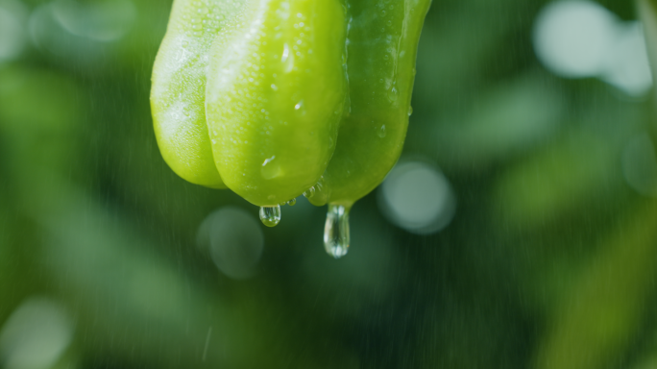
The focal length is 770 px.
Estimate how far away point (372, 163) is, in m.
0.132
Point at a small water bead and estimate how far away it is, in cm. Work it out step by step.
Pixel: (336, 231)
Opposite edges: (336, 258), (337, 205)
Size in pixels = sqrt((337 - 336)^2 + (258 - 205)^2) = 53 px
True size ≈ 1.1 cm
Distance = focal length * true size / size in pixels = 770 * 1.1 / 53 = 16.0 cm
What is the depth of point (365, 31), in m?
0.128
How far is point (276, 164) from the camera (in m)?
0.120
